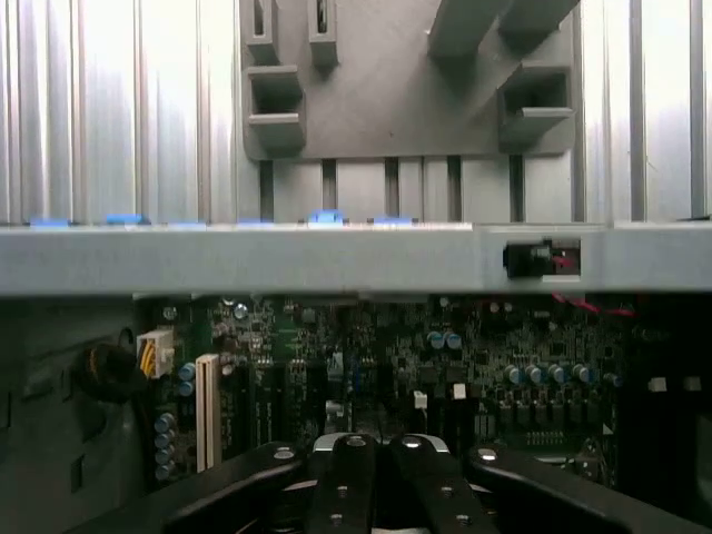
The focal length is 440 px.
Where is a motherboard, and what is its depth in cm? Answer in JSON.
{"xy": [515, 372], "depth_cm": 25.0}
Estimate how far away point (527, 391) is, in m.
0.26
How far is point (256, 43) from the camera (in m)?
0.25
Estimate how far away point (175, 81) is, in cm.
27.5
